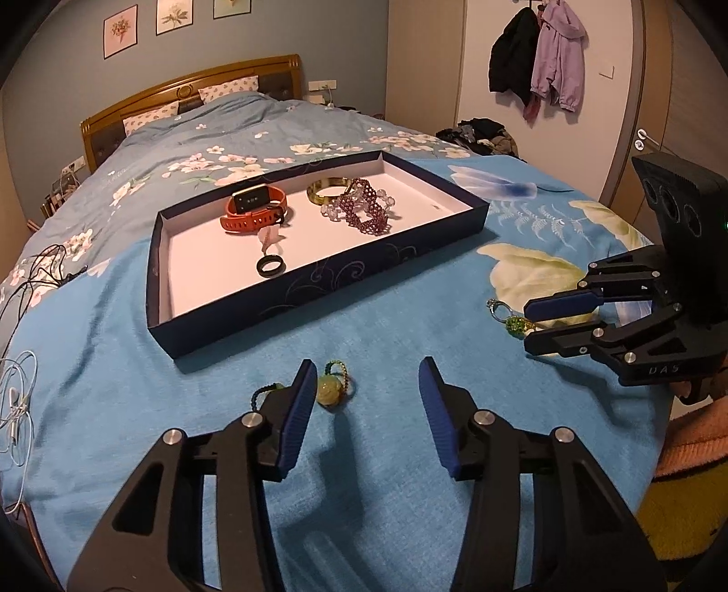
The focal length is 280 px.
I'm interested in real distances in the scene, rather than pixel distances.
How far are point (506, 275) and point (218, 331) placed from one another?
22.3 cm

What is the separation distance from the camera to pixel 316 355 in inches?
6.31

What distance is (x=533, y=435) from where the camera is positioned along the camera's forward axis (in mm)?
68

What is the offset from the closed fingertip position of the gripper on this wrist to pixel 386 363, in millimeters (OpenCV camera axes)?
(11, 5, 27)

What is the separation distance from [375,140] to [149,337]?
2.936 ft

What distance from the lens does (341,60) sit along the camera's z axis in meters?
1.76

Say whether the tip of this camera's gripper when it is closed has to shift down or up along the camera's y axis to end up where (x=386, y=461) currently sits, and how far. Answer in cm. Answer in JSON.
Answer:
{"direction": "down", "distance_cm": 4.5}

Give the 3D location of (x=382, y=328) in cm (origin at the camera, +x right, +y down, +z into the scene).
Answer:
(1.0, 2.2, 17.6)

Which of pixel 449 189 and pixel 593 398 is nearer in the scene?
pixel 593 398

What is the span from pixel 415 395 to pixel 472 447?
0.08 meters

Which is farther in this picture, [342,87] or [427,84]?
[342,87]

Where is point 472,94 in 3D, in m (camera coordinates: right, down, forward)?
(0.726, -1.372, 1.463)

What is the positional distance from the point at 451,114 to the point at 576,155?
100.5cm

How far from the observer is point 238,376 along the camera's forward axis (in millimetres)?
146

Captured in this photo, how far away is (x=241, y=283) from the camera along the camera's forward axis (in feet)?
0.66

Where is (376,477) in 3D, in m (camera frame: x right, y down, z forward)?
(0.004, 0.086, 0.111)

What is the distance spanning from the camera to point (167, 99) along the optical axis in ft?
4.00

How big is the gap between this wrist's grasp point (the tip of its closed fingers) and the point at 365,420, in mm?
30

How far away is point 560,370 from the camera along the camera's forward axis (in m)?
0.15

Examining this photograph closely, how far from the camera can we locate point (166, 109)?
47.77 inches

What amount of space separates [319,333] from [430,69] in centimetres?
234.5

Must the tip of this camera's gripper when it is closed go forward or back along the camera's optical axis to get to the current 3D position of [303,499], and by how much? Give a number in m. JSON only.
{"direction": "back", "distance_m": 0.030}

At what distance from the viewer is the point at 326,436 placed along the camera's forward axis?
0.411 ft

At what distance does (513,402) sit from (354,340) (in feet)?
0.34

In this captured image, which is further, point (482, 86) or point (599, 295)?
point (482, 86)

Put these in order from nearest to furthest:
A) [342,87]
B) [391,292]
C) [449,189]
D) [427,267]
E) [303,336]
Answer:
1. [303,336]
2. [391,292]
3. [427,267]
4. [449,189]
5. [342,87]

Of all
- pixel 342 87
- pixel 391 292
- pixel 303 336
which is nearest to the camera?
pixel 303 336
